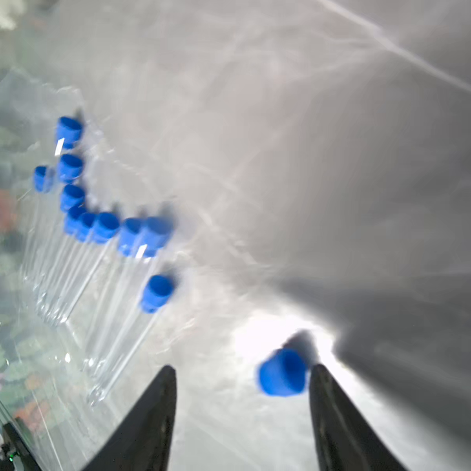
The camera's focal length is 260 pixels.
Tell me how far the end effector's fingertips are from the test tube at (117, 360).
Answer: 15.7 cm
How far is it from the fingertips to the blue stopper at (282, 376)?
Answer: 2.0 cm
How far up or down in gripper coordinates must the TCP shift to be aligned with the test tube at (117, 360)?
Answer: 9.4 cm down
